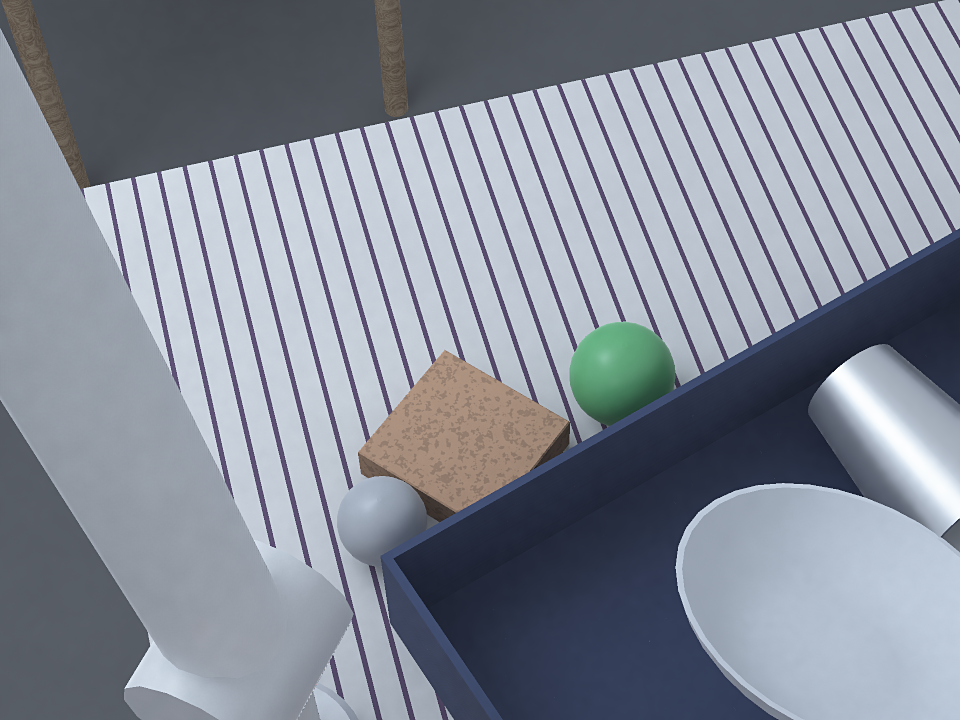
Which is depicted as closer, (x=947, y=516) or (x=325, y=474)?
(x=947, y=516)

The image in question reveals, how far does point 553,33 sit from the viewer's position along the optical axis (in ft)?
7.08

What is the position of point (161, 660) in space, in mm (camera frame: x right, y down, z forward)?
(-126, 119, 702)

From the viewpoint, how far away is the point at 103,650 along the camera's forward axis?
67.83 inches

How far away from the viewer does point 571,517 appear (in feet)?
3.04

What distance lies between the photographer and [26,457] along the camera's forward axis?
6.050 feet

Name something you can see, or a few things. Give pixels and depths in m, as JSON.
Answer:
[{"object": "ball", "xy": [379, 517], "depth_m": 0.890}, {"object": "bowl", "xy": [824, 604], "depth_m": 0.844}]

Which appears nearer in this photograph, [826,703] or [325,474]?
[826,703]

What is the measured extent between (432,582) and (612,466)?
109mm

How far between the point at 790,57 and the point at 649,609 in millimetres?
395

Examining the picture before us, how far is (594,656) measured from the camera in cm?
89.1

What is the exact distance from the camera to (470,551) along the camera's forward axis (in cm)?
88.6

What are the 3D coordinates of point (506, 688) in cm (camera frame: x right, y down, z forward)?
(1.3, 16.3, 88.3)

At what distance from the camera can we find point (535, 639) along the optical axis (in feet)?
2.94

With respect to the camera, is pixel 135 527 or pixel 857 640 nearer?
pixel 135 527

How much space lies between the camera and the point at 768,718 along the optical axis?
872 mm

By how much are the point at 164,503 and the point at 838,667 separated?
35.5cm

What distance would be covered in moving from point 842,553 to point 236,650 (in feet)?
1.06
